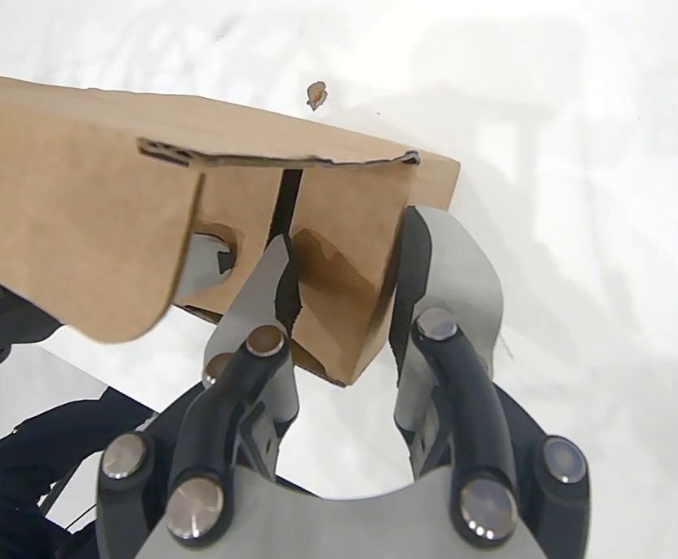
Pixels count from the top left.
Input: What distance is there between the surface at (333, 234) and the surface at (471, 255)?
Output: 0.043 metres
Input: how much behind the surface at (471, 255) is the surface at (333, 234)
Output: Around 0.022 metres, I think.
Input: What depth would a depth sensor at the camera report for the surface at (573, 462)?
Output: Looks like 0.071 metres.
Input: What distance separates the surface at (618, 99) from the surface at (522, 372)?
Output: Close to 0.130 metres.
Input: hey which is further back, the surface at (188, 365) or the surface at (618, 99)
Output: the surface at (188, 365)
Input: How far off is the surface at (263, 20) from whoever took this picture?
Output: Its depth is about 0.195 metres.
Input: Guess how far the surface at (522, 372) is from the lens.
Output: Roughly 0.194 metres from the viewpoint.
